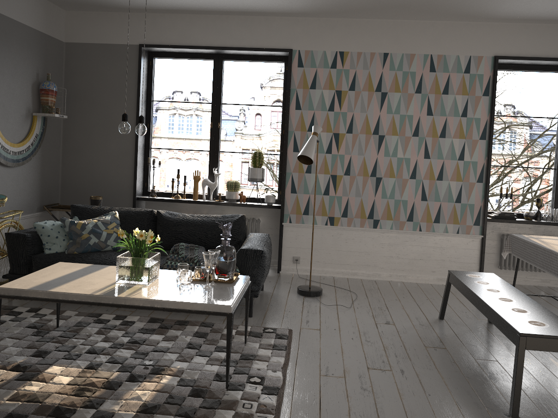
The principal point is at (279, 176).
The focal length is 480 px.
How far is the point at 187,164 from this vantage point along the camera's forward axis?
37.3m

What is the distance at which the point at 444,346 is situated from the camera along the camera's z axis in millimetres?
3671

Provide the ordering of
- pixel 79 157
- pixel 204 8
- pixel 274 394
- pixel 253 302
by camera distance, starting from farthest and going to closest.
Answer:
1. pixel 79 157
2. pixel 204 8
3. pixel 253 302
4. pixel 274 394

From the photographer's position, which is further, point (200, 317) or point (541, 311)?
point (200, 317)

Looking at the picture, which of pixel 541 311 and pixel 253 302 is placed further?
pixel 253 302

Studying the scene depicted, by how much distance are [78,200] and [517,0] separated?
5.30 meters

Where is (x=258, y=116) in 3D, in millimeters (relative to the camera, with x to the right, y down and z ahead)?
(-1556, -4526, 36720)

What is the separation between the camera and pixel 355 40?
5.54m

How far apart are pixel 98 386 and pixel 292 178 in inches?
132

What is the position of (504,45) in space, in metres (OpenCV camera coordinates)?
(2.53, -1.46, 5.41)

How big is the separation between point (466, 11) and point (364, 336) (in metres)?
3.50

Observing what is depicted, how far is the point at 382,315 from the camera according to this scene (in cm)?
431

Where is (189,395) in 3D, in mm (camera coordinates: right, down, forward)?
(-500, 1225, 2690)

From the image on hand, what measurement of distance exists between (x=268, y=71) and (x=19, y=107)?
106ft

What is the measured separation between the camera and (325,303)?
4599 mm

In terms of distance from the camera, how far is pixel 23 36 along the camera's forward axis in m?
5.05

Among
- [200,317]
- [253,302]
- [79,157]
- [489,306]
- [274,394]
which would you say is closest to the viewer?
[274,394]

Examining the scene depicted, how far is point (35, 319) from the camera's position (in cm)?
371

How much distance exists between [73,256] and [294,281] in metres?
2.32

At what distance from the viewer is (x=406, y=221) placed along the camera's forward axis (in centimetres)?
557

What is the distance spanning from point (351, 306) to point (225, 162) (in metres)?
33.0

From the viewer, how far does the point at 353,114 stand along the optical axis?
18.3 ft

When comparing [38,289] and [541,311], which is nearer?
[38,289]
